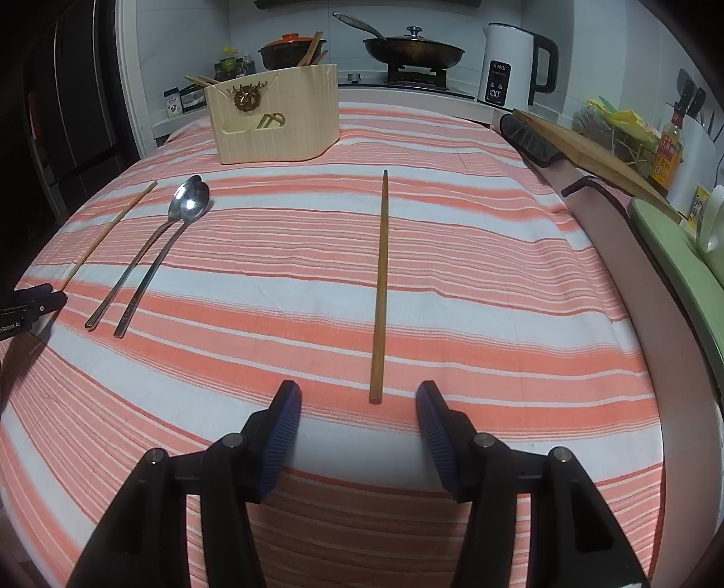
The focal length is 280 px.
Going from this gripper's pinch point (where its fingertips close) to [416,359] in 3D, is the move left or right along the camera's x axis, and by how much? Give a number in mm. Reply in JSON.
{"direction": "right", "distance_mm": 28}

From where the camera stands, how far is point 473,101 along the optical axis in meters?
0.48

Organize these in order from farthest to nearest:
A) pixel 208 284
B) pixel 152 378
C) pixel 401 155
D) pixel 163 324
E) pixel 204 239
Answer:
1. pixel 401 155
2. pixel 204 239
3. pixel 208 284
4. pixel 163 324
5. pixel 152 378

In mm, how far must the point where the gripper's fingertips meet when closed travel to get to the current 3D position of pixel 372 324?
36

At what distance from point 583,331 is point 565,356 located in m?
0.03

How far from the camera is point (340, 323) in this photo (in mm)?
150

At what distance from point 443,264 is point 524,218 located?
12.0 centimetres

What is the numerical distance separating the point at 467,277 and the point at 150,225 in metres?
0.32

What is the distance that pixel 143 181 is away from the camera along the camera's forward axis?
1.101ft

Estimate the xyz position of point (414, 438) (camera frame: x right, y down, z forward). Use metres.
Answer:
(0.025, 0.055, 0.110)

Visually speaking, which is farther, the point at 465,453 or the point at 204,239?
the point at 204,239

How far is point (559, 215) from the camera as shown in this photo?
220mm

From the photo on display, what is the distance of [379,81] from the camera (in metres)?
0.66

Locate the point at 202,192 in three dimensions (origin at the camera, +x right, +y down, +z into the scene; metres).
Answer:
(-0.155, -0.121, 0.228)

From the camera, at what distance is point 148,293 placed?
16.7 cm

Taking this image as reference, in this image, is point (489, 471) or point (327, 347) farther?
point (327, 347)

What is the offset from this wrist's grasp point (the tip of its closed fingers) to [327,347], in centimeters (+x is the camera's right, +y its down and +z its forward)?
(-1.6, -1.9, 1.1)

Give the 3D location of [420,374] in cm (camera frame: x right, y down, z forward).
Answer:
(3.1, 3.0, 12.9)

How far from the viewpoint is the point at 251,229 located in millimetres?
209

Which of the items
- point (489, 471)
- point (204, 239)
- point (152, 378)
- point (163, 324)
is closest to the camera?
point (489, 471)

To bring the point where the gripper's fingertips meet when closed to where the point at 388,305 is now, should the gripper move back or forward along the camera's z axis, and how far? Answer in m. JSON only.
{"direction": "forward", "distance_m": 0.027}

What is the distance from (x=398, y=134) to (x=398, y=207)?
0.825 feet

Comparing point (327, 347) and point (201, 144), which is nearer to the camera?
point (327, 347)

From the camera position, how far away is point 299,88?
0.763ft

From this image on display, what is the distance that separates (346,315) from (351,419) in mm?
59

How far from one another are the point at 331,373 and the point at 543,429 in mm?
110

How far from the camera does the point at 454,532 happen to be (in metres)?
0.08
